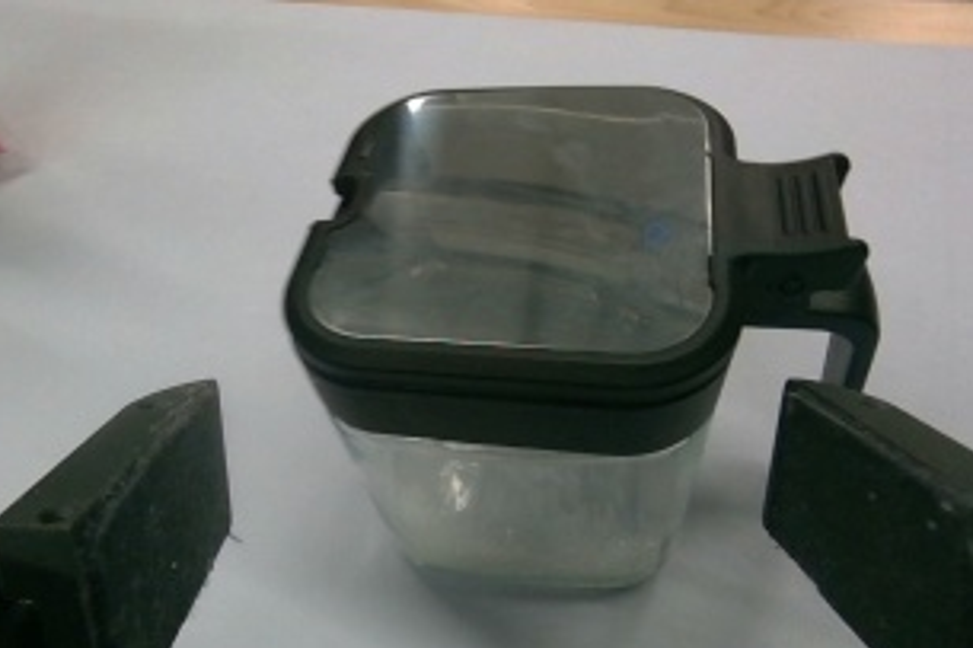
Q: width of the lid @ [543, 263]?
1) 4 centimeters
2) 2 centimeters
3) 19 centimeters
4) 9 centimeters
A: 4
